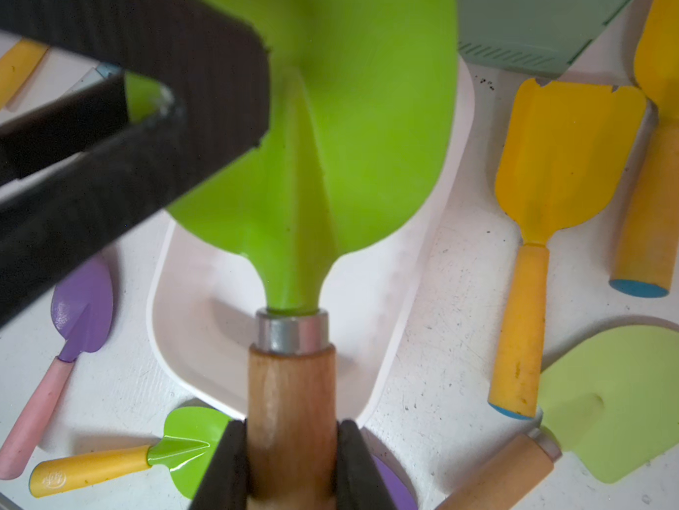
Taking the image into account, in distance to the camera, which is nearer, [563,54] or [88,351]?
[563,54]

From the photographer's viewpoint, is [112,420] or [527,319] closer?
[527,319]

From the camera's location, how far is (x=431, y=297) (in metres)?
0.256

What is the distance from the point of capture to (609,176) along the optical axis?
24.3 cm

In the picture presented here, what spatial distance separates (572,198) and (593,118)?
1.90 inches

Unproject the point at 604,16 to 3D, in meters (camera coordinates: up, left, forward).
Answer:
(0.123, -0.145, 0.203)

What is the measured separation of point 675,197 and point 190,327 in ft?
1.096

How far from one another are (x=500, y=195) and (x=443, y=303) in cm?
8.2

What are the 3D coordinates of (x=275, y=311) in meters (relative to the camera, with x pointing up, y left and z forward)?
(-0.013, 0.016, 0.080)

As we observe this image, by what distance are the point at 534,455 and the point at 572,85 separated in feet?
0.738

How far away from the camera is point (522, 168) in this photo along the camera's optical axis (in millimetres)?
249

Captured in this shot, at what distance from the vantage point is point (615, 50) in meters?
0.252

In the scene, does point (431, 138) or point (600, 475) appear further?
point (600, 475)

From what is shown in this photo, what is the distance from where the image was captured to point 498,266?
25.2 cm

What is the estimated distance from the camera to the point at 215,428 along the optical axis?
0.267m

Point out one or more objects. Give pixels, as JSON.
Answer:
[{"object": "shovel", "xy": [333, 125]}]

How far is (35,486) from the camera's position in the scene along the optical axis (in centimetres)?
24.6

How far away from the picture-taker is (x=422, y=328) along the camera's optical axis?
0.256 m
